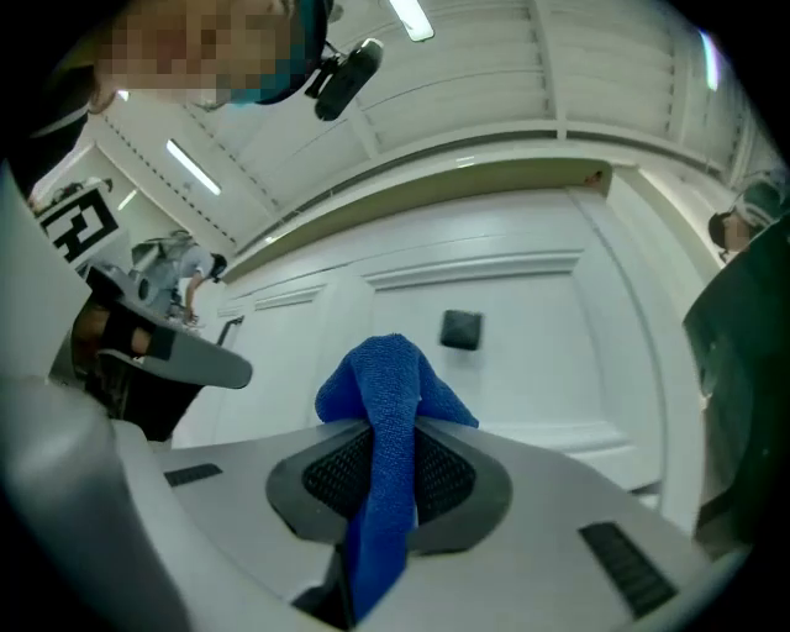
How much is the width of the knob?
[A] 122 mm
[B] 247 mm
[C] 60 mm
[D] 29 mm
[D]
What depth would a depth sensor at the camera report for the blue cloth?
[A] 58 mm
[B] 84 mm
[B]
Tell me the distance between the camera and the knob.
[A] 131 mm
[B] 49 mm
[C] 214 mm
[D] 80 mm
[A]
